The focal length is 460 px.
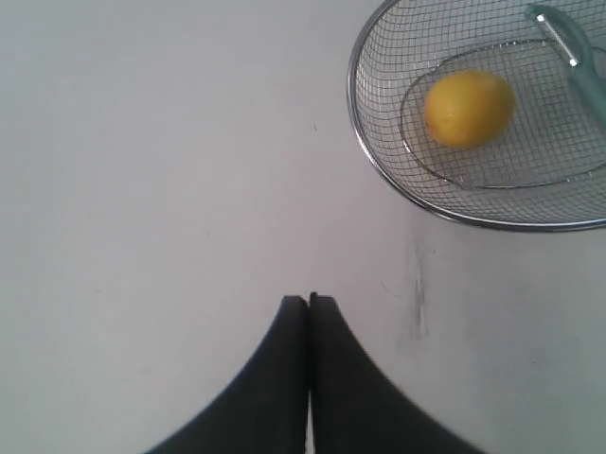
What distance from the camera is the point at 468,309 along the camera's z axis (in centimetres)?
35.5

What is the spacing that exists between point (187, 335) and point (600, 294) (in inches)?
12.40

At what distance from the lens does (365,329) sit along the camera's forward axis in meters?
0.350

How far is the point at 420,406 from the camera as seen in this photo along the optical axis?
0.336m

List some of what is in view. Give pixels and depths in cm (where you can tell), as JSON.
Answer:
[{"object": "yellow lemon", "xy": [469, 108], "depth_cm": 32.6}, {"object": "wire-mesh basket", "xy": [365, 142]}, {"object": "teal-handled peeler", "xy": [575, 64], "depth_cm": 37.6}]

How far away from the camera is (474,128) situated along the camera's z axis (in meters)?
0.330

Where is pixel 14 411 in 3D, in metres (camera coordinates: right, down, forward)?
(-0.198, 0.142, 0.324)

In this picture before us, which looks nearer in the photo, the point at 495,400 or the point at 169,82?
the point at 495,400

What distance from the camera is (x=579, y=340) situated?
351 mm

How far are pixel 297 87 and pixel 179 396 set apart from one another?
0.848 feet

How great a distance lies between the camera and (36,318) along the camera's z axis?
0.341 metres

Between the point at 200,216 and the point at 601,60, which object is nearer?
the point at 200,216

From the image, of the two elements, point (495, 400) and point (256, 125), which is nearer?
point (495, 400)

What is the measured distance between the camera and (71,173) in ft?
1.215

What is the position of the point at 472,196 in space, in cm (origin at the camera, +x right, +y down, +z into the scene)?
(13.6, -0.8, 37.0)

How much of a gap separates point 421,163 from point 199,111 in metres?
0.188

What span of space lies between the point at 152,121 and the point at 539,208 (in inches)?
12.47

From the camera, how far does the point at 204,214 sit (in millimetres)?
366
